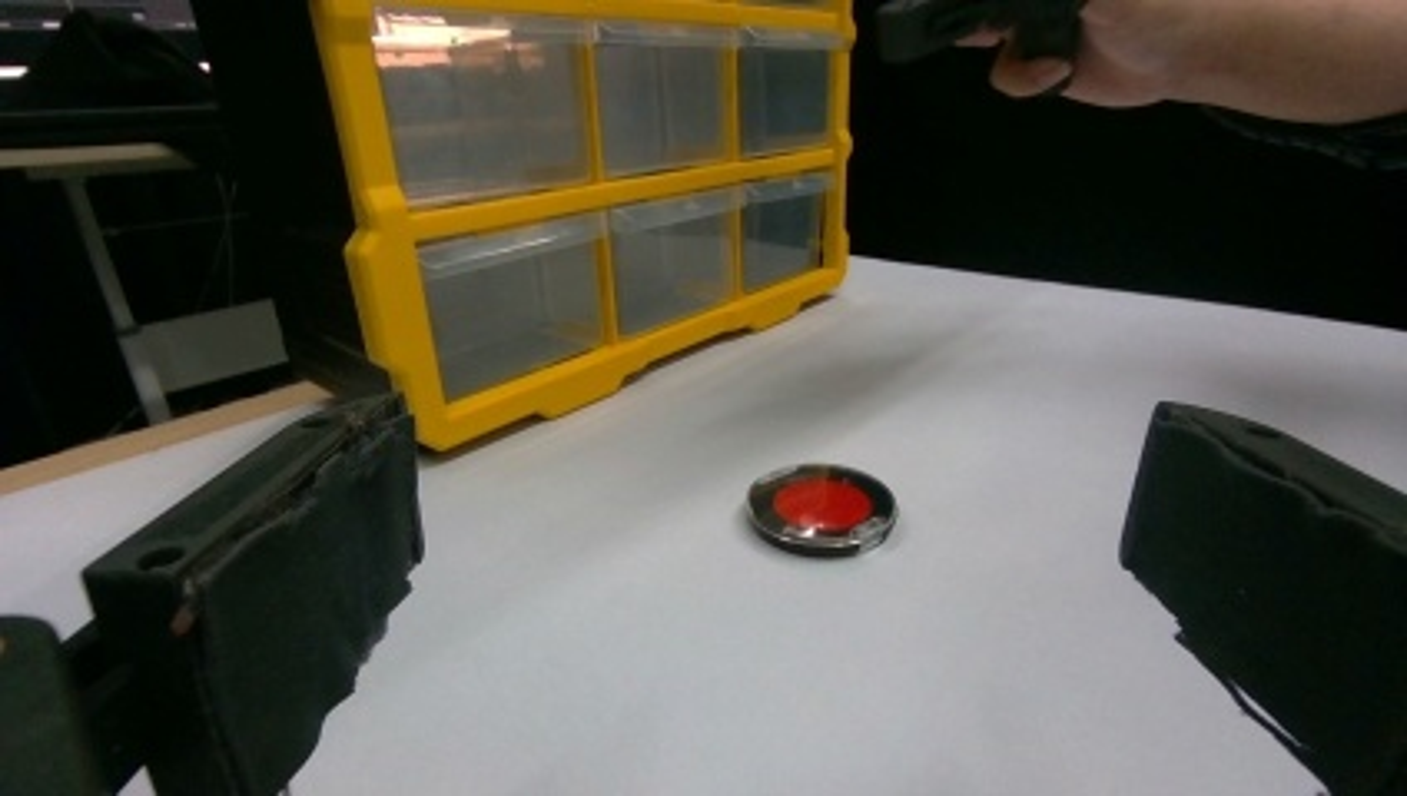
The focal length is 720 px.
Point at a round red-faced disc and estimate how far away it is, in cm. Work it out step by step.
Position in the image: (824, 509)
Edge pixels: (751, 510), (894, 510)
Apparent size = 894 - 751 = 143 px
True size ~ 5.8 cm
Depth = focal length * true size / apparent size = 720 * 5.8 / 143 = 29.2 cm
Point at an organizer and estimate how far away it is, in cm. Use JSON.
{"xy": [592, 144], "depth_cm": 39.4}
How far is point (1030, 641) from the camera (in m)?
0.233
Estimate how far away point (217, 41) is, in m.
0.356
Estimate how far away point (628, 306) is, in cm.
44.5
